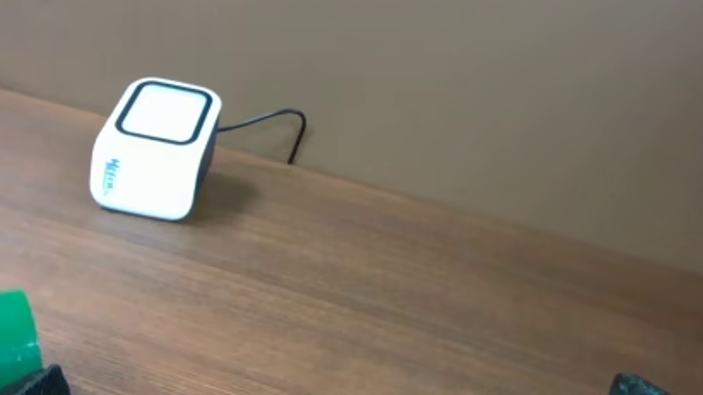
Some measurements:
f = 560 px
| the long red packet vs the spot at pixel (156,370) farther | Long red packet not visible. |
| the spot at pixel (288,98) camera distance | 60.4 centimetres. |
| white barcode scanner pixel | (158,151) |
